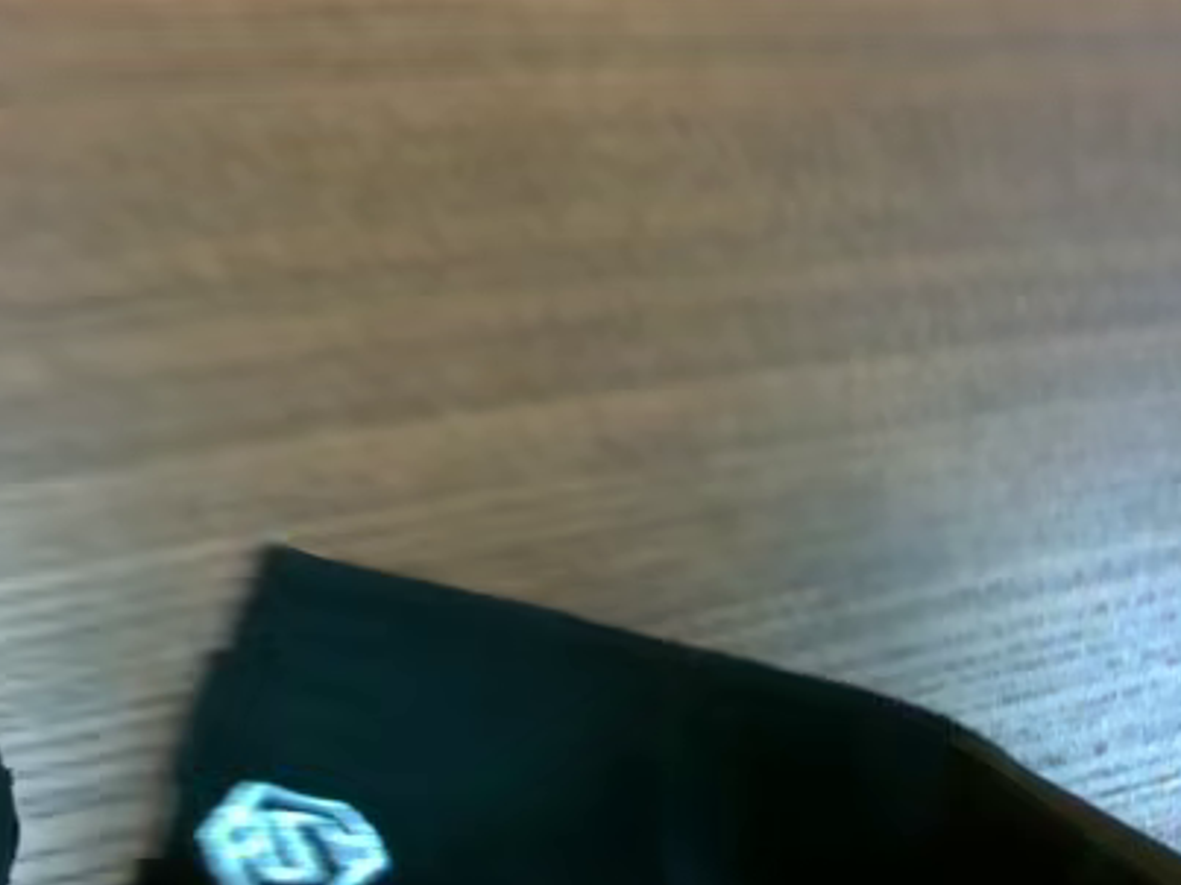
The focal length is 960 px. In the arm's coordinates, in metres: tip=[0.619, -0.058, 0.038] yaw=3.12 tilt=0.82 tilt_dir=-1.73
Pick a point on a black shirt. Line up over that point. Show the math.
Black shirt: at (710, 798)
Going straight down, the gripper lands at: (423, 792)
Error right in the picture: about 0.043 m
Error up in the picture: about -0.001 m
Picture right, in the arm's axes = (cos(yaw), sin(yaw)) = (cos(3.12), sin(3.12)) = (-1.000, 0.022)
Picture up, in the arm's axes = (-sin(yaw), cos(yaw)) = (-0.022, -1.000)
Move = error right * picture right + error up * picture up = 0.043 * (-1.000, 0.022) + (-0.001) * (-0.022, -1.000) = (-0.043, 0.002) m
New position = tip + move = (0.619, -0.058) + (-0.043, 0.002) = (0.576, -0.056) m
Length of the move = sqrt((-0.043)^2 + 0.002^2) = 0.043 m
Lined up before moving (within 0.02 m)? 0.043 >= 0.02, so no
